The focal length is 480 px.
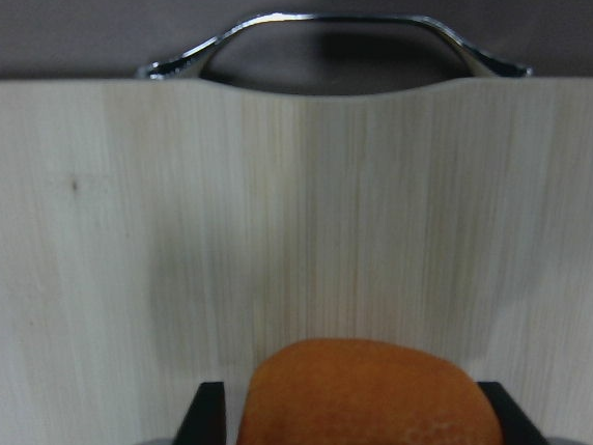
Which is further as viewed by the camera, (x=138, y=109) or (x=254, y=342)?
(x=254, y=342)

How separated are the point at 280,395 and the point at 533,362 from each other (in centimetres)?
10.5

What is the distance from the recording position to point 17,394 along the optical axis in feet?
0.53

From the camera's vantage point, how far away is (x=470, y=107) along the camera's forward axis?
0.477 feet

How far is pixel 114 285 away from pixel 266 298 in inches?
1.89

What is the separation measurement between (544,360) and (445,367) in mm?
64

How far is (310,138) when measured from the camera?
0.474ft

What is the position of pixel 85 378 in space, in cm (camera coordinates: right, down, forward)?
(-7.0, 5.2, 16.1)

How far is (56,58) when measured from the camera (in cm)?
14.4

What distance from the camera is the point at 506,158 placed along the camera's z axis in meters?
0.15

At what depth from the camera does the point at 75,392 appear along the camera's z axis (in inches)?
6.40

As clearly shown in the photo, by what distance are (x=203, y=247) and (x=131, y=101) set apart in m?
0.05

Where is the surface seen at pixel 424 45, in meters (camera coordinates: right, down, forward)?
(0.040, -0.055, 0.149)

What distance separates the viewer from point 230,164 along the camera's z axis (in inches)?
5.70

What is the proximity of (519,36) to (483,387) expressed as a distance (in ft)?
0.36

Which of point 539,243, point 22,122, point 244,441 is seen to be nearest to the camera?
point 244,441

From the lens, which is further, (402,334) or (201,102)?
(402,334)

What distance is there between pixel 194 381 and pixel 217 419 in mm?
31

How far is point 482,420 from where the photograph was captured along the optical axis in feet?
0.38

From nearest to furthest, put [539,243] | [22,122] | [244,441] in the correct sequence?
[244,441], [22,122], [539,243]

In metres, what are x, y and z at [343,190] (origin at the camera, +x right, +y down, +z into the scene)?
(0.015, -0.010, 0.149)

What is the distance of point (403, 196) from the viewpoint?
0.15 m
